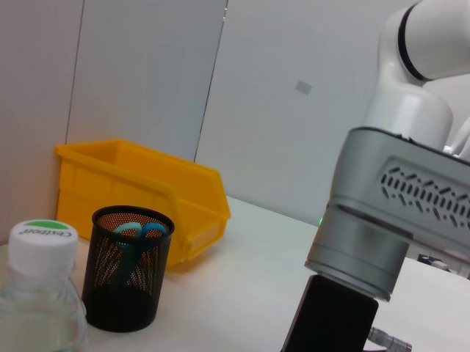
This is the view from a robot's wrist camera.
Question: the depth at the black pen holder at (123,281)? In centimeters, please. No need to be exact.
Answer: Maybe 44 centimeters.

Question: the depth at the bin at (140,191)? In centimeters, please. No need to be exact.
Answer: Maybe 56 centimeters.

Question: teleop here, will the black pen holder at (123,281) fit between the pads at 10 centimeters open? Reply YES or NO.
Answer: YES

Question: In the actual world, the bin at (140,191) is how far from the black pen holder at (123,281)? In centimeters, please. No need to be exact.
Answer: About 15 centimeters.

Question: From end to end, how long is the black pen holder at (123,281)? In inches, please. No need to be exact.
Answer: Roughly 5 inches at its longest.

